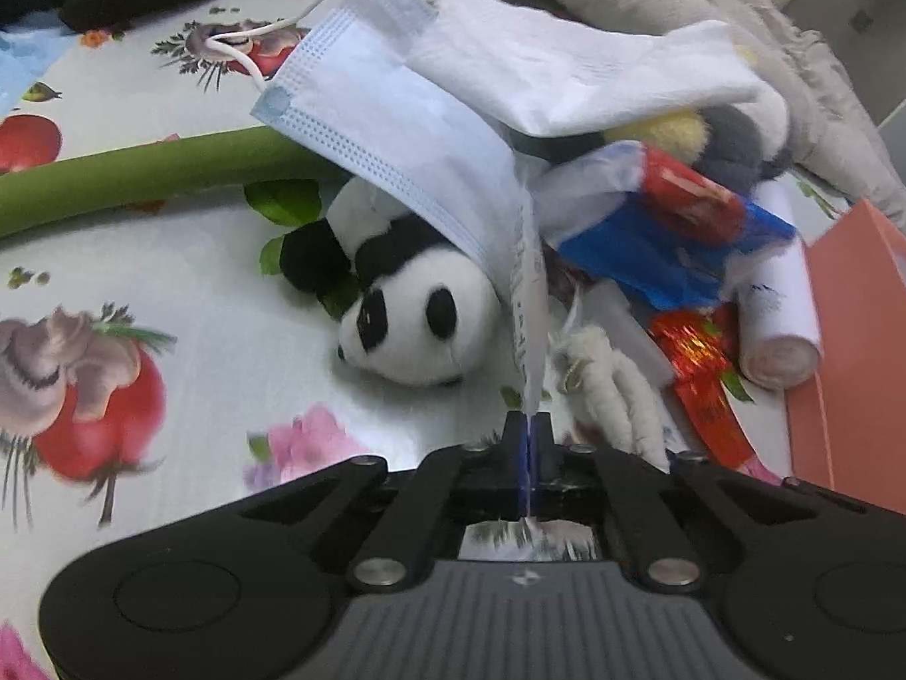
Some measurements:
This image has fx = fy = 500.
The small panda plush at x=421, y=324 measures 6.2 centimeters across.
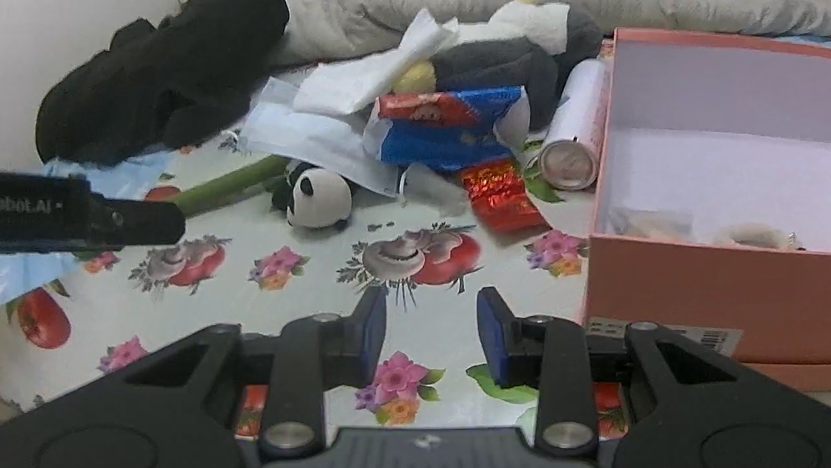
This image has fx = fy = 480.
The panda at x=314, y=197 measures 5.8 centimeters across.
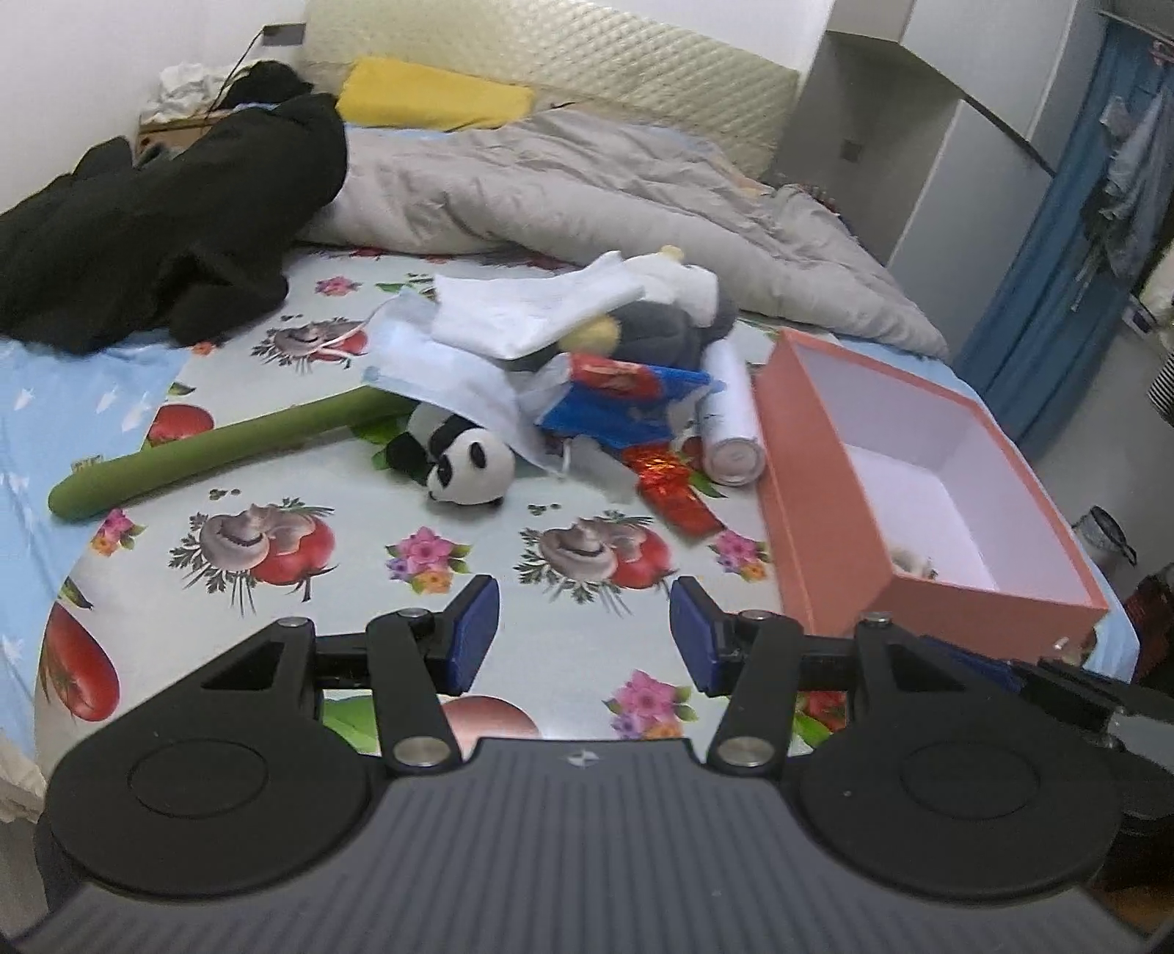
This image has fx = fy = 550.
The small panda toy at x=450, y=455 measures 6.1 centimeters across.
